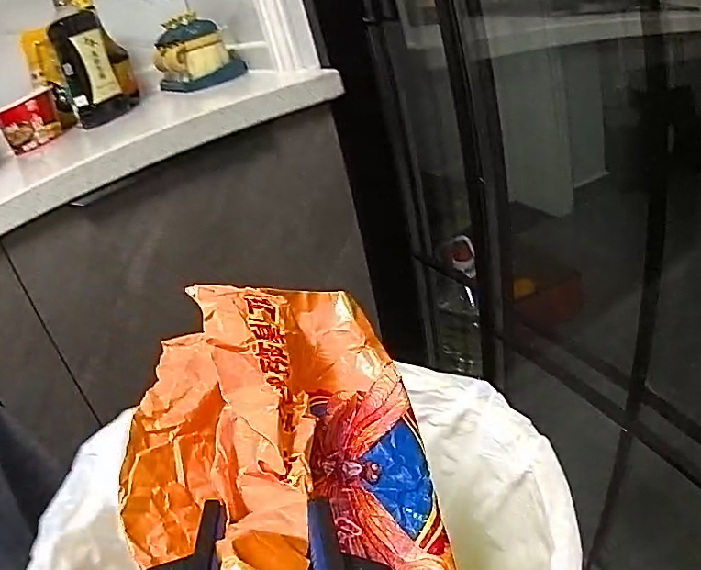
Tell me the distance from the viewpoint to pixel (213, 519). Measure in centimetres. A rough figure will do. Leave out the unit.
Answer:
10
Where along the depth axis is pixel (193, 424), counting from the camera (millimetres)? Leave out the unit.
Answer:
139
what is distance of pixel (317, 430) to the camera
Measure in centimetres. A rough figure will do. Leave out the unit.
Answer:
15
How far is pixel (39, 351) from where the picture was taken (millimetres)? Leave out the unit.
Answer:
727
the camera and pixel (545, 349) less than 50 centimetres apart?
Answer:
no
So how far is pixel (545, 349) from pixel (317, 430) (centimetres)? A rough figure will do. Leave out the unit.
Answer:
64
